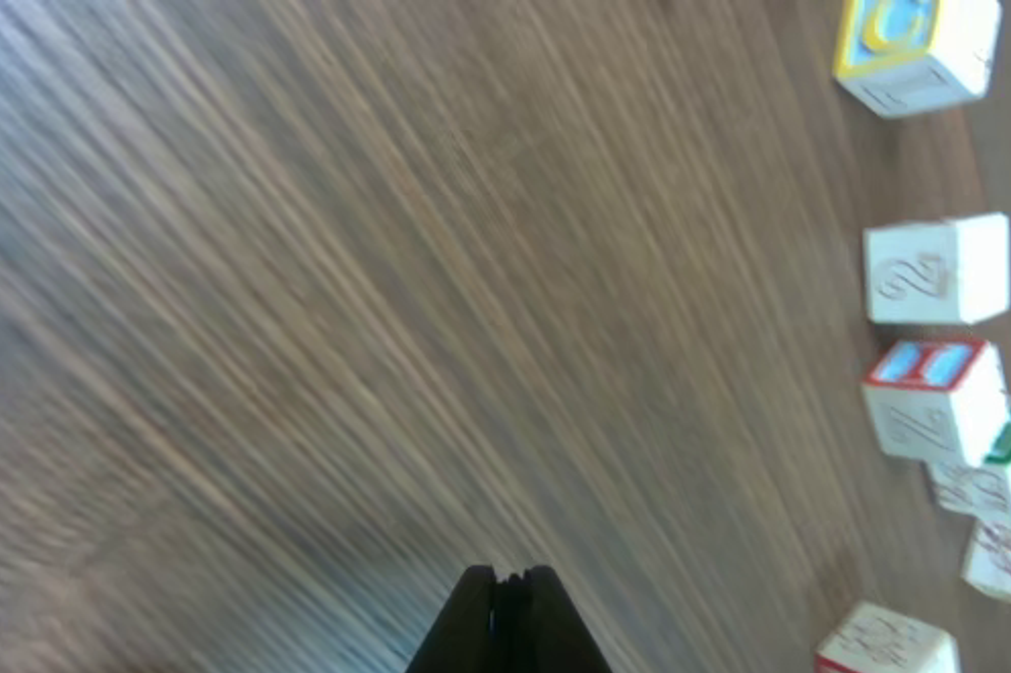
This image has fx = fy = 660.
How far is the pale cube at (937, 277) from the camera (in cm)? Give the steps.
Real span ~ 3.0 cm
Opposite edges: (937, 222), (937, 322)
Apparent span = 322 - 222 = 100 px
Depth = focal length * real span / apparent span = 660 * 3.0 / 100 = 19.8 cm
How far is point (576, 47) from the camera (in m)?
0.15
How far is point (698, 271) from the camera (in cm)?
17.2
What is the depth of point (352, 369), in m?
0.12
